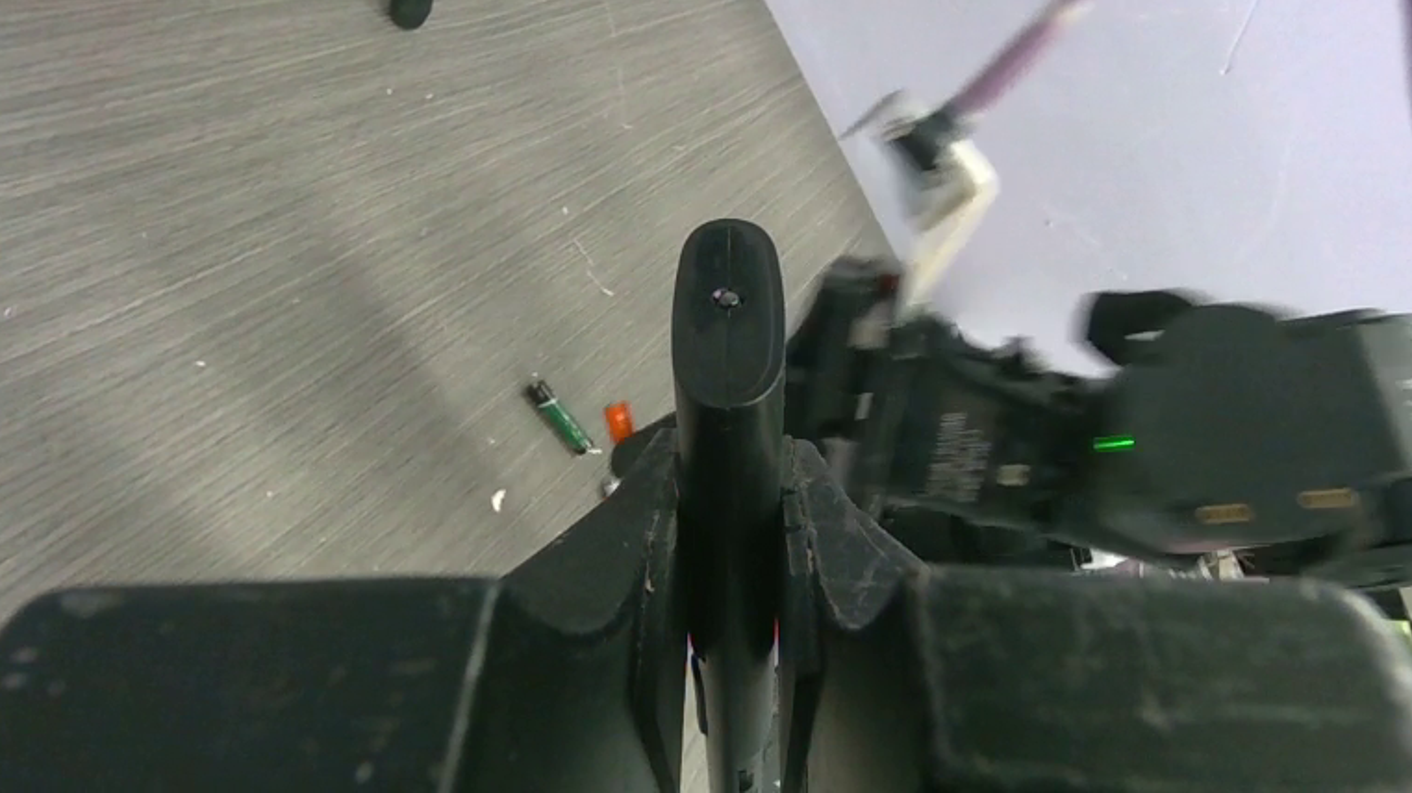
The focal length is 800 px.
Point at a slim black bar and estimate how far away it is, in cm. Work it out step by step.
Pixel: (729, 306)
Edge pixels: (679, 506), (781, 506)
Size in the image = 781 − 679 = 102 px
Real size ≈ 1.3 cm
Depth = focal length × real size / size in the image = 800 × 1.3 / 102 = 10.2 cm
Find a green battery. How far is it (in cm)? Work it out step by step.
Pixel: (538, 390)
Edge pixels: (530, 382), (587, 453)
Size in the image = √((587 − 530)² + (453 − 382)²) = 91 px
Real size ≈ 4.6 cm
Depth = focal length × real size / size in the image = 800 × 4.6 / 91 = 40.4 cm
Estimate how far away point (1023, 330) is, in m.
0.807
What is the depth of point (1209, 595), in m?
0.034
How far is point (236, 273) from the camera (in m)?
0.306
